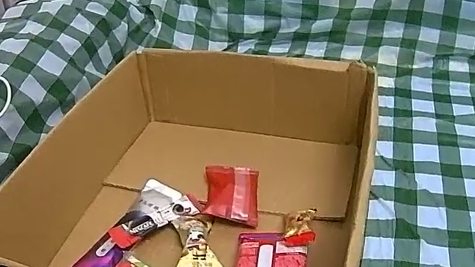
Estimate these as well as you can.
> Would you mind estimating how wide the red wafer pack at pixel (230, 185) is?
49mm.
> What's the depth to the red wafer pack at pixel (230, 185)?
479mm.
